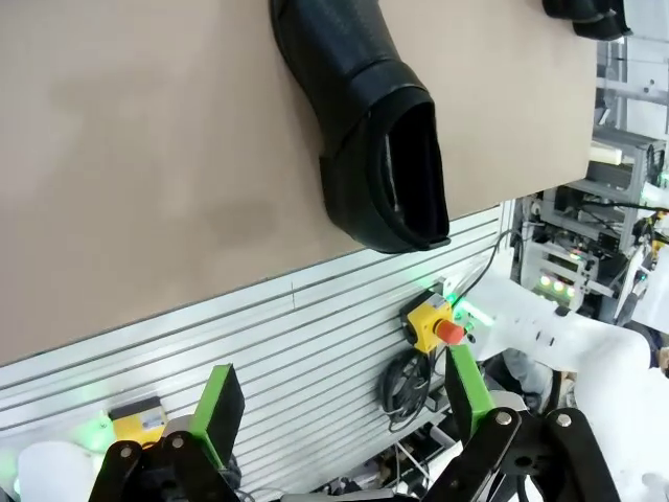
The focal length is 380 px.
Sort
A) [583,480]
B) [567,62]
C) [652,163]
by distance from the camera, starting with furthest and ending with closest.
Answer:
1. [652,163]
2. [567,62]
3. [583,480]

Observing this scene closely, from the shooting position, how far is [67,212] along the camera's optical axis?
207 millimetres

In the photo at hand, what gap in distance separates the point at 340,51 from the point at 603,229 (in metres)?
2.295

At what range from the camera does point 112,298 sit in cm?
24.4

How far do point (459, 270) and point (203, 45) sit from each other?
614 millimetres

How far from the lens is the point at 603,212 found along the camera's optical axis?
1.861 m

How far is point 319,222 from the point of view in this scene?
326mm

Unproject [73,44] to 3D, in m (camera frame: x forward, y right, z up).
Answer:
(0.170, -0.164, 0.133)

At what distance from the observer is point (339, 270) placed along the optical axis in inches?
21.41

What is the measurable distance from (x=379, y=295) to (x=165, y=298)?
0.396 meters

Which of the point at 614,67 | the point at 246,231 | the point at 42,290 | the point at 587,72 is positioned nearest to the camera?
the point at 42,290

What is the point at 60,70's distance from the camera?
172 mm

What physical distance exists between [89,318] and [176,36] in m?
0.208

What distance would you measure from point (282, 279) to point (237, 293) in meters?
0.063

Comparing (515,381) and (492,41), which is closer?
(492,41)

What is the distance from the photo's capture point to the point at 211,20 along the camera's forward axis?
0.215 meters

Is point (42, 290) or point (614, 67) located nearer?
point (42, 290)

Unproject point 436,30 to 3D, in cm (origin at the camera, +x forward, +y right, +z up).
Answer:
(32.1, 9.9, 22.3)

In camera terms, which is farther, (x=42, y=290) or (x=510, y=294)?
(x=510, y=294)

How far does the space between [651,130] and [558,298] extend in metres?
1.946

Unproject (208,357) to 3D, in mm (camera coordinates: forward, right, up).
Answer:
(471, -168, -132)

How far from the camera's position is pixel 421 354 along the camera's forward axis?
2.307 ft

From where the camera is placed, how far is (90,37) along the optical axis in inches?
6.88
